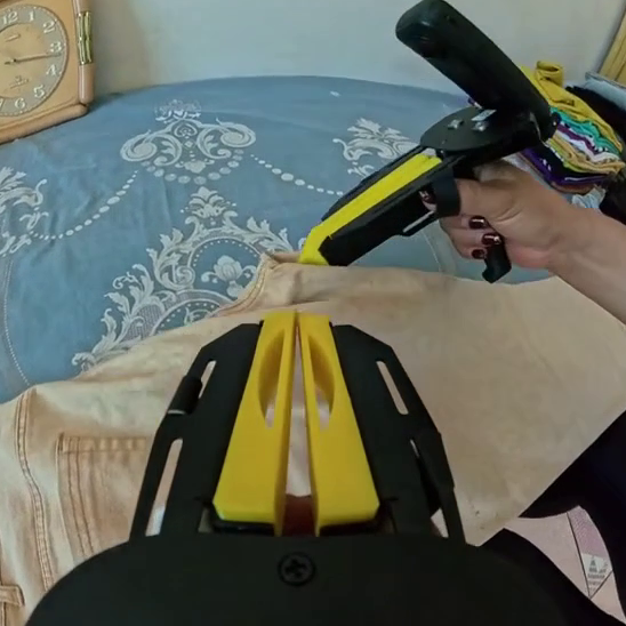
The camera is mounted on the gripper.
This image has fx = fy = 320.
Can you estimate how far pixel <165, 592> is from pixel <448, 372>? Measure in cm. Just the number.
34.5
From the camera, how far is pixel <467, 458>? Measure in cm. Just the number.
28.1
Going by depth from the camera, is pixel <242, 202> the nearer one relative to pixel <448, 372>? (yes/no)
No
Pixel <165, 592>: less than 9 centimetres from camera? (yes/no)
Yes
Tell me the distance from the viewpoint to pixel <233, 177>. Measure in cm. Just the number.
49.8
If I'm looking through this camera, how far away is pixel <45, 322>? Measure in cm. Just the number.
30.6
i need the depth for pixel <409, 63>
Measure in cm. Just the number.
87.4
